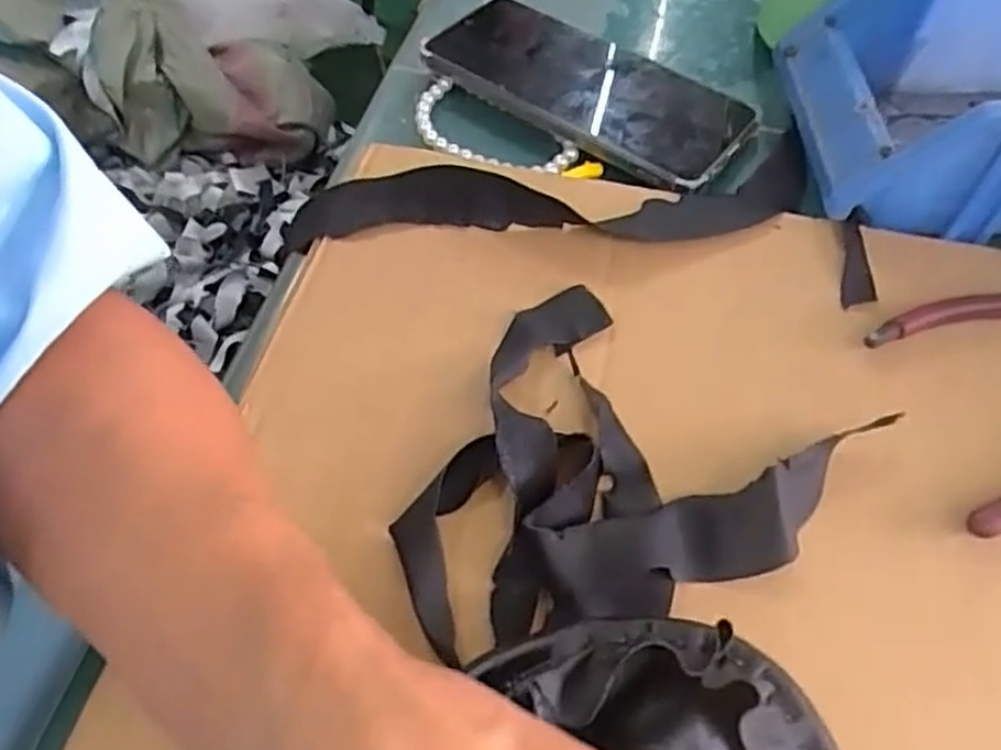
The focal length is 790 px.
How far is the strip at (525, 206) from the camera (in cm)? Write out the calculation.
Edge pixels: (283, 232), (806, 176)
Real size ≈ 23.3 cm
Size in the image = √((806 - 283)² + (232 - 176)²) = 526 px
Depth = focal length × real size / size in the image = 790 × 23.3 / 526 = 35.0 cm
